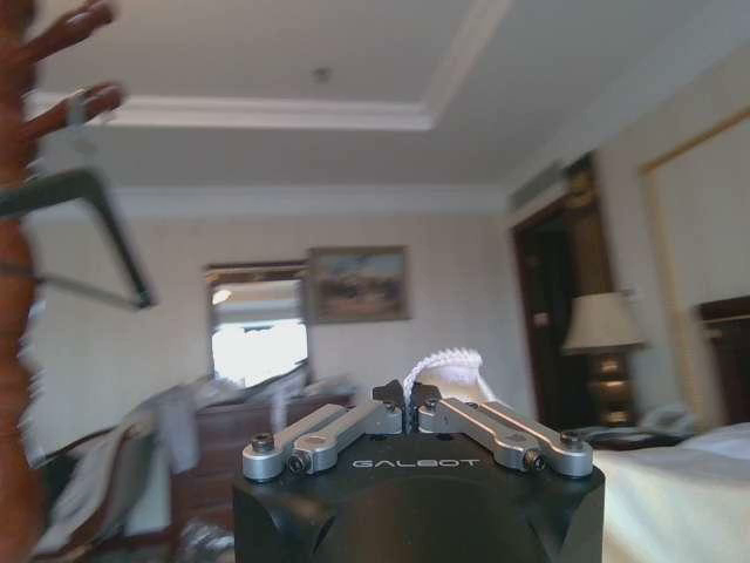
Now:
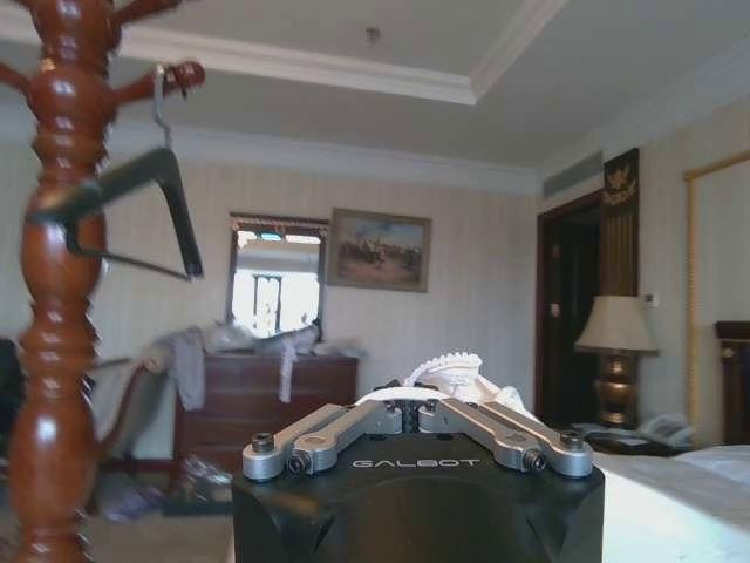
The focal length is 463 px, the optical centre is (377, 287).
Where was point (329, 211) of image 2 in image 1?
[306, 252]
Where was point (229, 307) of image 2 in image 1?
[214, 361]
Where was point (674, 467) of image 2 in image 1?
[678, 454]
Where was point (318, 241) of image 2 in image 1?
[298, 283]
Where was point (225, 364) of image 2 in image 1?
[216, 418]
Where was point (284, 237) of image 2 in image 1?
[264, 284]
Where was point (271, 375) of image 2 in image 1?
[264, 424]
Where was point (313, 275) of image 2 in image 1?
[295, 316]
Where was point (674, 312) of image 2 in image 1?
[654, 302]
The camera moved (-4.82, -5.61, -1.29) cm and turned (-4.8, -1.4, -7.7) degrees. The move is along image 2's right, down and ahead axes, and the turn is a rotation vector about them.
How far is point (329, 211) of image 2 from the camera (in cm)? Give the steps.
Match in image 1: (306, 252)
Lens distortion: small
Corrected for the turn = (306, 252) rotated by (4.8, 1.4, 7.7) degrees = (325, 204)
Disparity in y = 204 - 211 = -7 px, too small to triangulate
Depth by eye ~ 363.8 cm
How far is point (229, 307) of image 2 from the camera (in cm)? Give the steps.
Match in image 1: (214, 361)
Lens distortion: small
Corrected for the turn = (214, 361) rotated by (4.8, 1.4, 7.7) degrees = (222, 300)
Disparity in x = 222 - 229 = -7 px, too small to triangulate
Depth by eye ~ 341.3 cm
